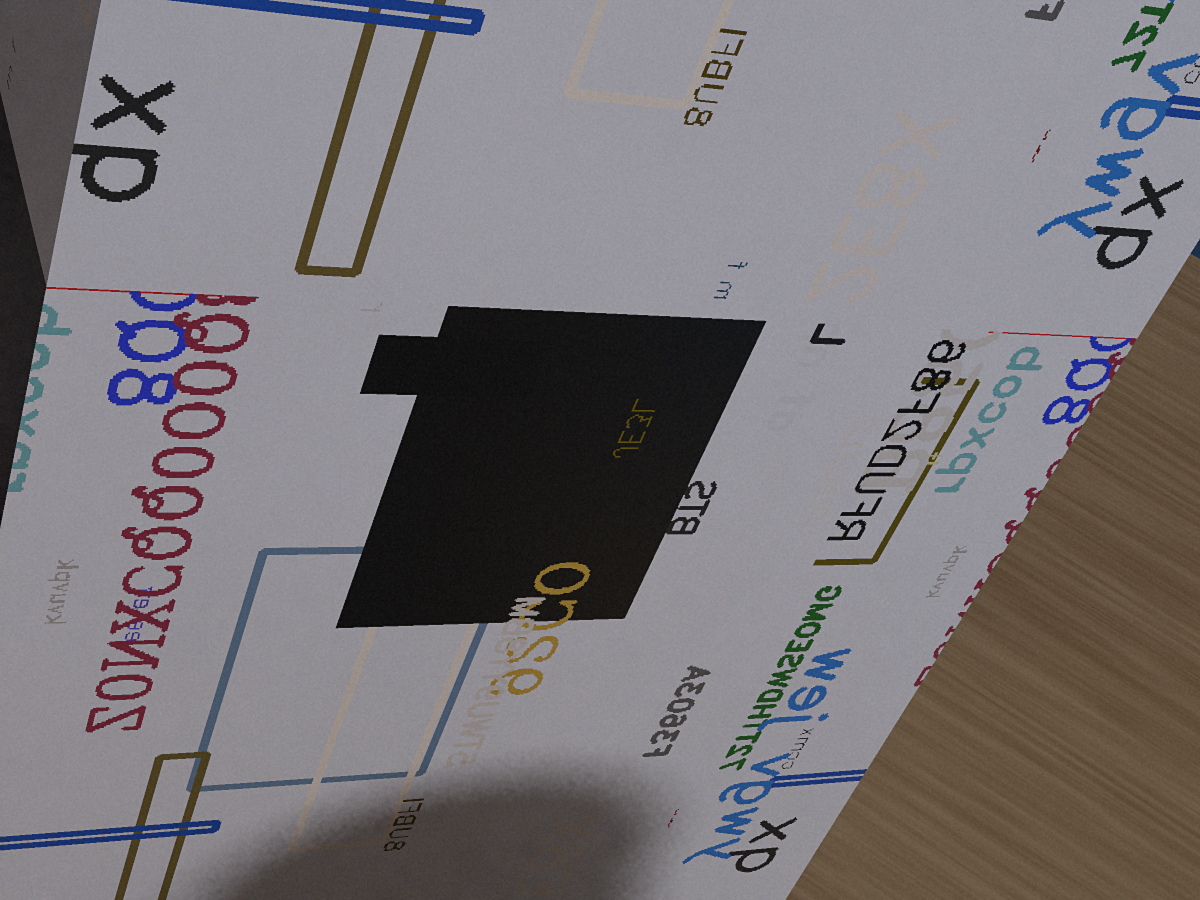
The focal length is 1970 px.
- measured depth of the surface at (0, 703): 24.7 cm
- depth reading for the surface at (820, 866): 40.6 cm
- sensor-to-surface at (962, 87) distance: 23.0 cm
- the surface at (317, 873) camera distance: 29.7 cm
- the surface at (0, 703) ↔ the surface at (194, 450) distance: 4.6 cm
